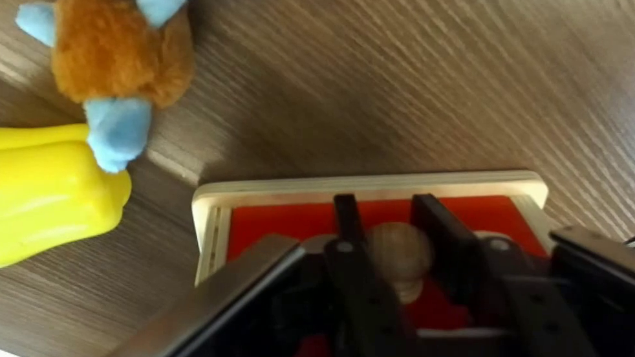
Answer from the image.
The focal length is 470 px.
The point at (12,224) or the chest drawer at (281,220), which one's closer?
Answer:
the point at (12,224)
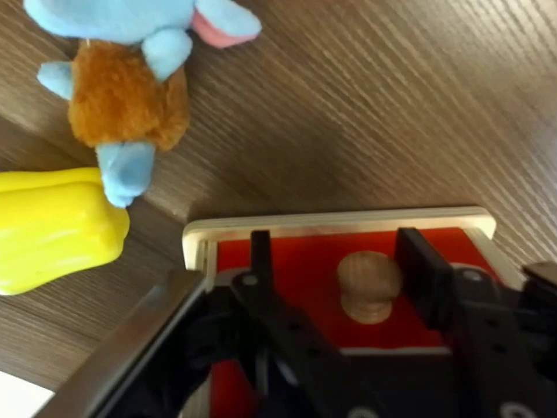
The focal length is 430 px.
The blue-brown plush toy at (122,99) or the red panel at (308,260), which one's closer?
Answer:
the blue-brown plush toy
